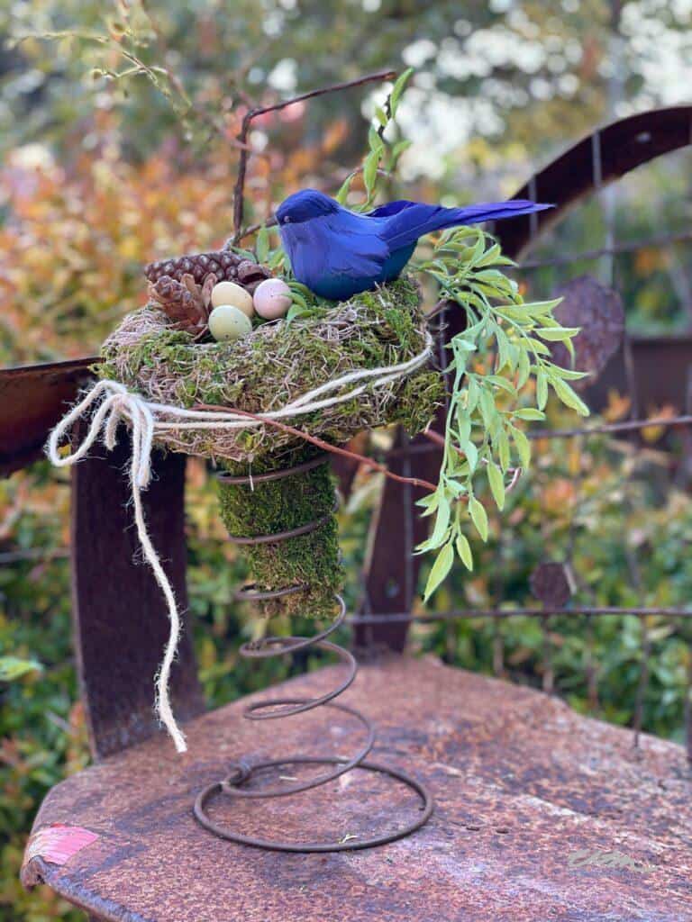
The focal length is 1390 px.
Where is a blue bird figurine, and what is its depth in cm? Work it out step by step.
Location: (367, 237)
Endpoints: (286, 252), (550, 205)
Span in the image = √((550 - 286)² + (252 - 205)²) = 268 px
Physical span ≈ 10.9 cm
Distance = focal length · physical span / span in the image = 1390 · 10.9 / 268 = 56.5 cm
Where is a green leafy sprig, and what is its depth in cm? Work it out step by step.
Location: (488, 387)
Endpoints: (427, 598), (496, 243)
Span in the image = √((496 - 427)² + (598 - 243)²) = 362 px
Physical span ≈ 15.0 cm
Distance = focal length · physical span / span in the image = 1390 · 15.0 / 362 = 57.6 cm
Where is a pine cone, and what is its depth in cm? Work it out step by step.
Location: (207, 266)
Endpoints: (145, 266), (268, 270)
Span in the image = √((268 - 145)² + (270 - 266)²) = 123 px
Physical span ≈ 5.3 cm
Distance = focal length · physical span / span in the image = 1390 · 5.3 / 123 = 59.9 cm
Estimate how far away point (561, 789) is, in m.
0.673
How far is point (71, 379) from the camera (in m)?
0.647
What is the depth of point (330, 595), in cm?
61.8
